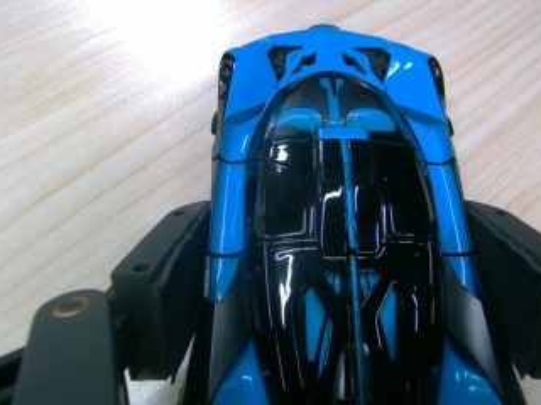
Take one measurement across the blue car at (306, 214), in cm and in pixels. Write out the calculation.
True size: about 5.5 cm
Opposite edges: (212, 214), (464, 214)
Apparent size = 464 - 212 = 252 px
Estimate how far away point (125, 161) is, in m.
0.122
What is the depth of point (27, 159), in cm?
12.2
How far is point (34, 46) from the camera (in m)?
0.144
